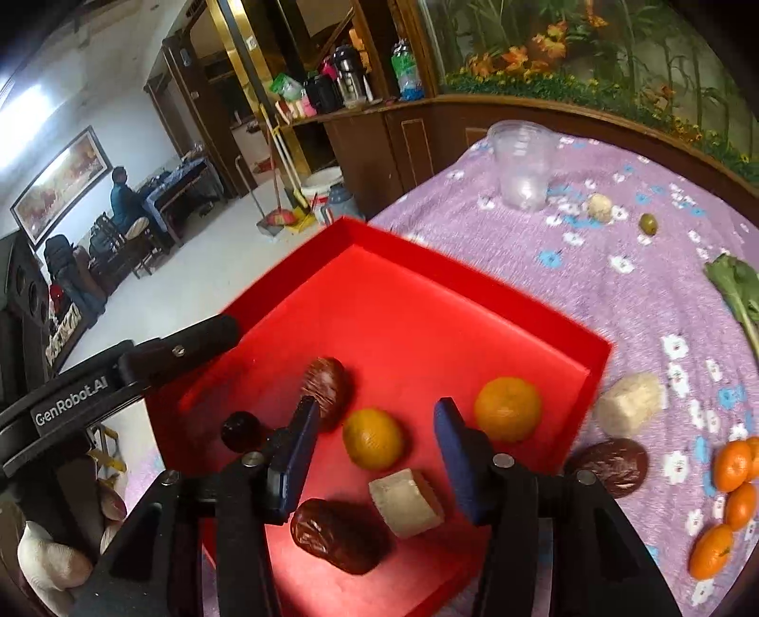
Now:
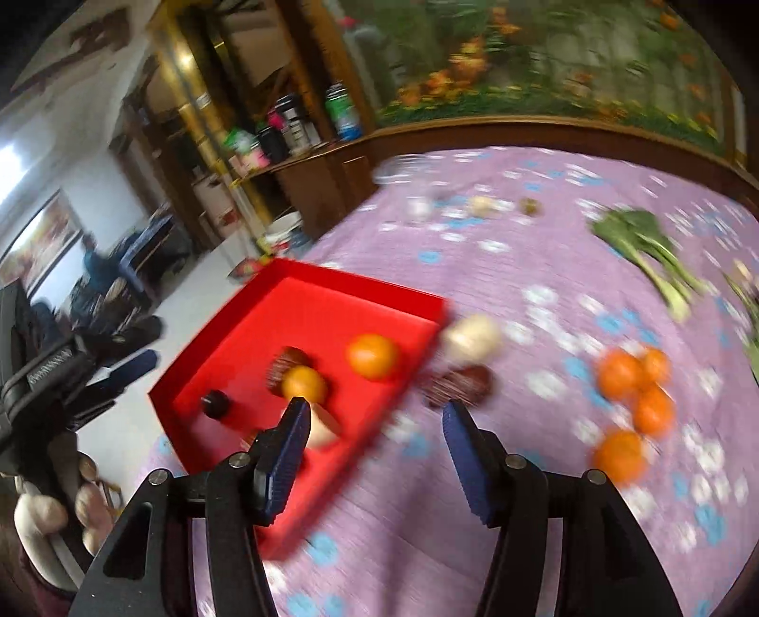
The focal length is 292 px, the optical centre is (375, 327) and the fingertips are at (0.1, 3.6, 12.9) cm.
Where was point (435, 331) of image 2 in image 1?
[583, 381]
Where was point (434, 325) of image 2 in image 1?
[585, 372]
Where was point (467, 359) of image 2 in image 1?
[621, 430]
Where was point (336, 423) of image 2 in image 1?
[435, 497]
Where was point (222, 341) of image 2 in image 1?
[264, 316]
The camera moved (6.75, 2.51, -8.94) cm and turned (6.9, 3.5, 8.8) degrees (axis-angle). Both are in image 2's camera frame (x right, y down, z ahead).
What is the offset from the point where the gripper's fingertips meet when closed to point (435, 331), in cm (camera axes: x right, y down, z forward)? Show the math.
Same point in image 1: (583, 381)
Lens distortion: too large to triangulate
Depth ≈ 21.2 cm
Right of the camera = (x − centre x) × depth / focal length = (435 − 375) × 21.2 / 292 = 4.4 cm
Down from the camera = (y − centre y) × depth / focal length = (331 − 327) × 21.2 / 292 = 0.3 cm
From the fingertips = (right, down, depth) − fingertips = (4.4, 0.3, 21.2) − (0.1, 3.6, 12.9) = (4.3, -3.3, 8.3) cm
Would the fingertips close on that exact spot? no
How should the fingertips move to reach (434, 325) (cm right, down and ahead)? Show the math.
Same point in image 1: (585, 372)
Lens distortion: too large to triangulate
Depth ≈ 20.8 cm
Right of the camera = (x − centre x) × depth / focal length = (434 − 375) × 20.8 / 292 = 4.2 cm
Down from the camera = (y − centre y) × depth / focal length = (325 − 327) × 20.8 / 292 = -0.1 cm
From the fingertips = (right, down, depth) − fingertips = (4.2, -0.1, 20.8) − (0.1, 3.6, 12.9) = (4.1, -3.7, 7.9) cm
Would the fingertips close on that exact spot? no
